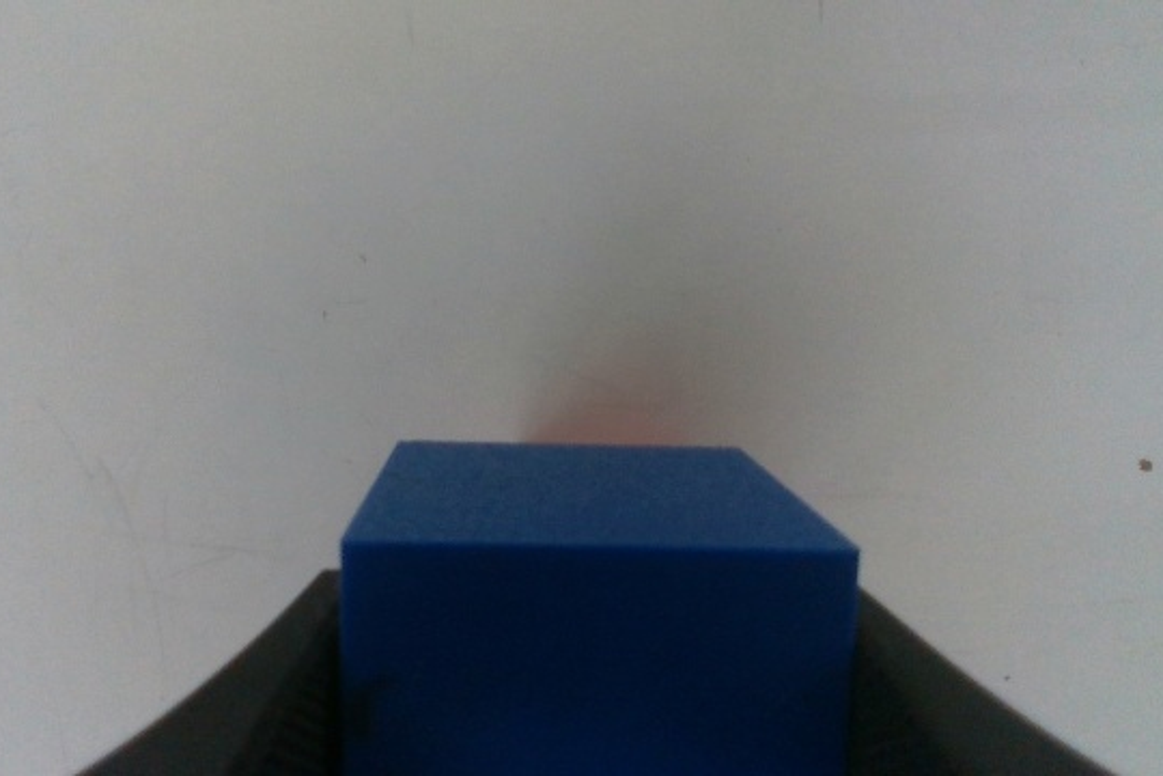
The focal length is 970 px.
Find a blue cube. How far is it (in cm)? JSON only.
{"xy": [599, 593], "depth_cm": 10.1}
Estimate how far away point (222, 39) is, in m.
0.266
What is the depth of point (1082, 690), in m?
0.259
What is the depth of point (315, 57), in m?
0.265
